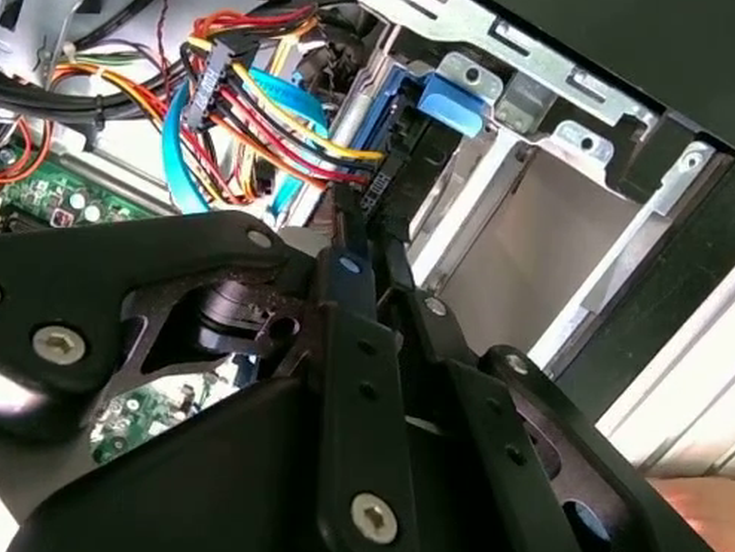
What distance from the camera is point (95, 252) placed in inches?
3.34

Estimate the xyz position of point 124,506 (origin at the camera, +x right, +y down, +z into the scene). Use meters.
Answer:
(-0.025, 0.024, 0.059)

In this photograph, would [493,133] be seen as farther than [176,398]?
No

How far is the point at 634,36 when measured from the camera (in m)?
0.141

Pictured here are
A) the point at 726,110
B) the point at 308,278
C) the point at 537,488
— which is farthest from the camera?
the point at 726,110

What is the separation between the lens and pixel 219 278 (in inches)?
4.03

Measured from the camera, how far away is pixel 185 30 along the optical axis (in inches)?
11.69

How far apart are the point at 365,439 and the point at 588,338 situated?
0.382 ft

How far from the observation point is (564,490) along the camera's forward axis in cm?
10.5

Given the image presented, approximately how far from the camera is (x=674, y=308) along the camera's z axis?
0.168 m

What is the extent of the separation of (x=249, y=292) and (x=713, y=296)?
1.153 feet

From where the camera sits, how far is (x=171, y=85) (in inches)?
10.15

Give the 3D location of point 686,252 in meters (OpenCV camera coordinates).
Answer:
(0.085, -0.006, 0.162)

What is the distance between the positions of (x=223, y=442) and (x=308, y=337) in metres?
0.030

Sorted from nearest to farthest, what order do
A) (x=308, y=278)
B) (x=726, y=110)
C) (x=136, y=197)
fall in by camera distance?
(x=308, y=278), (x=726, y=110), (x=136, y=197)

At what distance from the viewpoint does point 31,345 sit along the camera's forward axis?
0.066 meters

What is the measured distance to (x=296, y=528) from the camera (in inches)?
2.58

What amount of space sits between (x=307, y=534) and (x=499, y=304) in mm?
224

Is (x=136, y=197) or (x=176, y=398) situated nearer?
(x=136, y=197)

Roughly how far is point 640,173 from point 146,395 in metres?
0.321

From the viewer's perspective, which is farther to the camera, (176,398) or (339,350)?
(176,398)

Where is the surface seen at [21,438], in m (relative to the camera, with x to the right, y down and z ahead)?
(-0.040, 0.019, 0.065)

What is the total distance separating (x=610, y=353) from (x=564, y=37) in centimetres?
8.8
